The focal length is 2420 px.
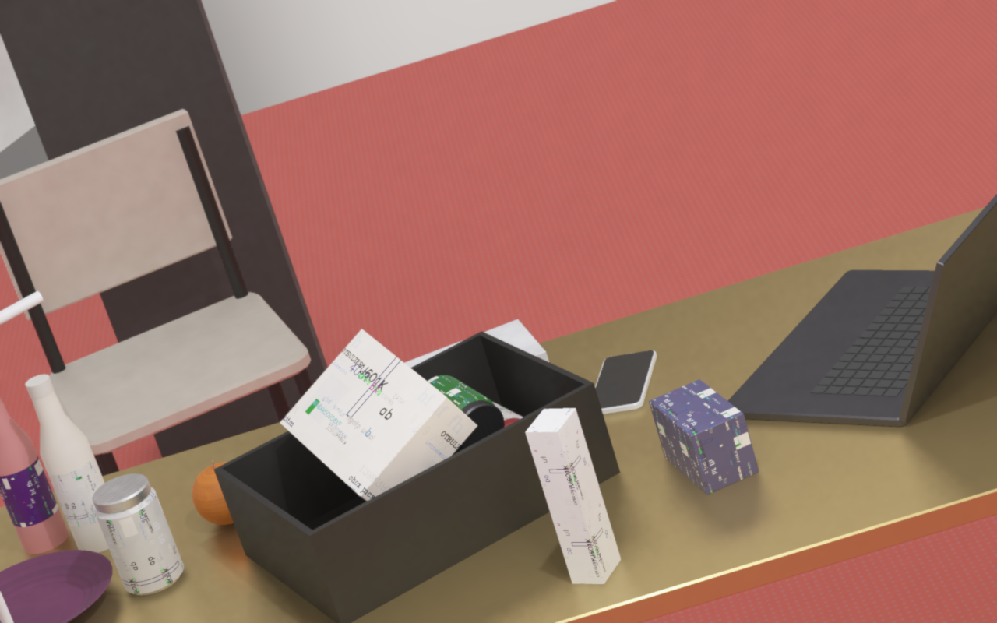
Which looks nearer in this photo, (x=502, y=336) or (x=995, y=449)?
(x=995, y=449)

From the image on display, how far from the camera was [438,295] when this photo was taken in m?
5.662

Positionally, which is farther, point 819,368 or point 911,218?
point 911,218

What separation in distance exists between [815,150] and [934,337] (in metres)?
3.186

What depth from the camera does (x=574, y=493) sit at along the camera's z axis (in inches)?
100.27

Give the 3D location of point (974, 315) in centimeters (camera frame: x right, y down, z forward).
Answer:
(55.1, 0.5, 280.3)

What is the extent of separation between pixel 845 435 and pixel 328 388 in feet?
1.955

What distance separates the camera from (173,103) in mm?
4968

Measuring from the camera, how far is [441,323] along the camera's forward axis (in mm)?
5511

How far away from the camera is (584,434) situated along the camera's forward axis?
9.088 ft

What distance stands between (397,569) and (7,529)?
690 millimetres

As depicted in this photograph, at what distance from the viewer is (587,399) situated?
2.761m

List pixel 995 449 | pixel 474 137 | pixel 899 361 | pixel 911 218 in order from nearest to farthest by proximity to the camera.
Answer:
pixel 995 449 < pixel 899 361 < pixel 911 218 < pixel 474 137

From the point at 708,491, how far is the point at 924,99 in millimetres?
3395

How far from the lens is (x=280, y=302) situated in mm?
5160

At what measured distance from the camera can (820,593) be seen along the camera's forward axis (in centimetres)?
405.6

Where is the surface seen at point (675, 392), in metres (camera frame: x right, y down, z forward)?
(0.203, 0.093, 2.779)
